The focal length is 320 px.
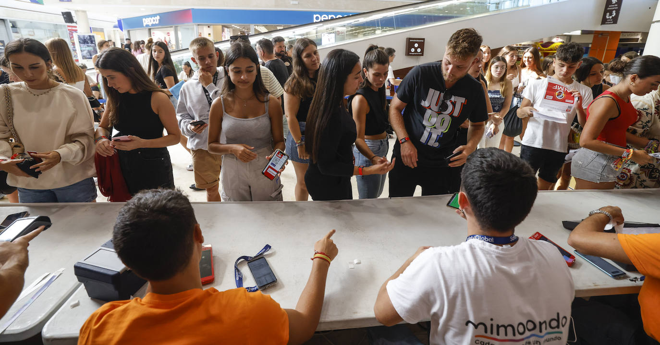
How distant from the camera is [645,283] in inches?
47.9

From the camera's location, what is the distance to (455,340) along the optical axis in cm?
97

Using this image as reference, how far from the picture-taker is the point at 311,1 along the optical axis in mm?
13703

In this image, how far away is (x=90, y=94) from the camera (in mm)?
4004

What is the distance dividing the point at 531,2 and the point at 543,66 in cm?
466

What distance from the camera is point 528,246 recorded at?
1004mm

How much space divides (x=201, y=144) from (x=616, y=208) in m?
2.75

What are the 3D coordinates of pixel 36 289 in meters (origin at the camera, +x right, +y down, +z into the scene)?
(-1.11, 0.44, 1.21)

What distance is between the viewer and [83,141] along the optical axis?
1.98 metres

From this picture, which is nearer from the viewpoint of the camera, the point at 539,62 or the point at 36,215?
the point at 36,215

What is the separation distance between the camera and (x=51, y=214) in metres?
1.76

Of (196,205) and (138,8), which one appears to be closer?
(196,205)

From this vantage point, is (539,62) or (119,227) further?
(539,62)

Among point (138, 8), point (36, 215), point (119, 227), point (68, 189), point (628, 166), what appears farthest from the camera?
point (138, 8)

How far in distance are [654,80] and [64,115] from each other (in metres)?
3.64

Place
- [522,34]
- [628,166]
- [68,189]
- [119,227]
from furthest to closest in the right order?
[522,34]
[628,166]
[68,189]
[119,227]

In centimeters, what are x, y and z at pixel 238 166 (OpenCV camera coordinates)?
(-58, -4, 205)

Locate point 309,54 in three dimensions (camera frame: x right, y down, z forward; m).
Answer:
(-0.18, -0.99, 2.70)

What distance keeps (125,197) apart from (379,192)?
190 centimetres

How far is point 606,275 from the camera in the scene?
1.35 meters

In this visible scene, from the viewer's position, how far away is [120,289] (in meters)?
1.14

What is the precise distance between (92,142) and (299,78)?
1464 mm

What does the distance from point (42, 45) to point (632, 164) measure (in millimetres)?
3986
